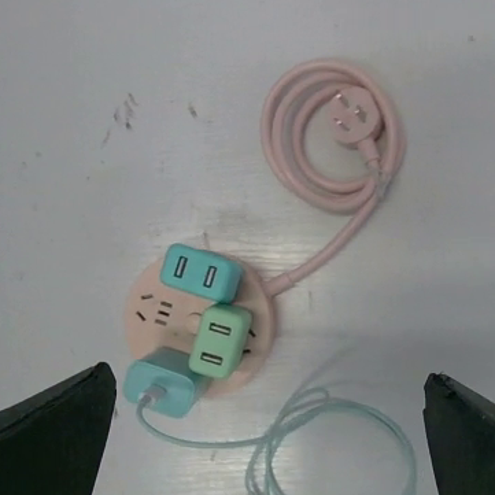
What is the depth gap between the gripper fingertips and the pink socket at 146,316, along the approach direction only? ~15.0 cm.
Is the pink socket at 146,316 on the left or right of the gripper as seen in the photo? Left.
